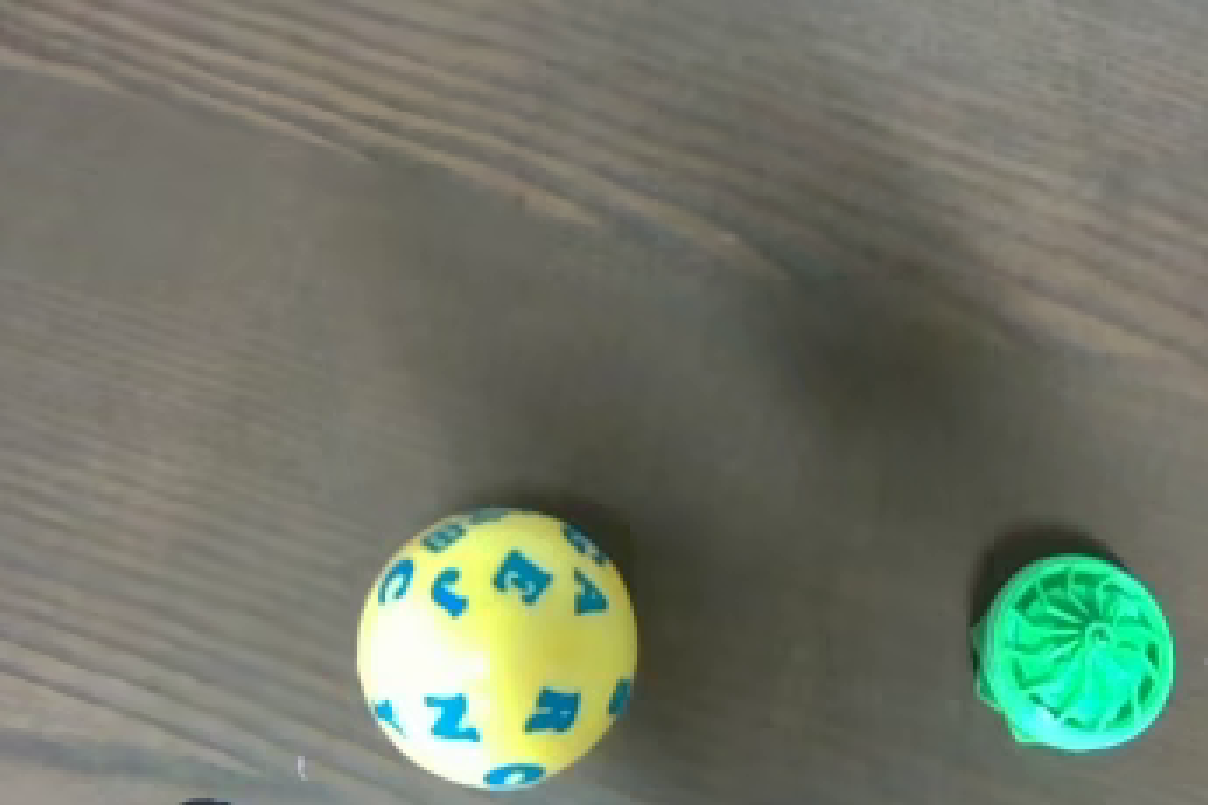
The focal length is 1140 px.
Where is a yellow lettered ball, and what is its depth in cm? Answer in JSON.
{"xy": [495, 624], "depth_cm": 24.8}
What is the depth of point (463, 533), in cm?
26.1
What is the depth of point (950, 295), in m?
0.362
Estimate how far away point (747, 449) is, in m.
0.337
